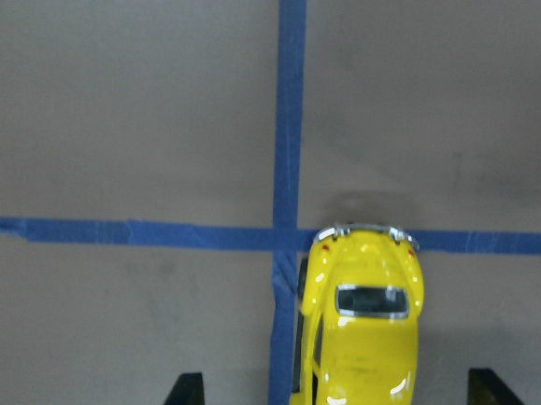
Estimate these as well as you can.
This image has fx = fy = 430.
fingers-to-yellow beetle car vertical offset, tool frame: Up by 1.4 in.
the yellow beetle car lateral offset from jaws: Right by 0.4 in.
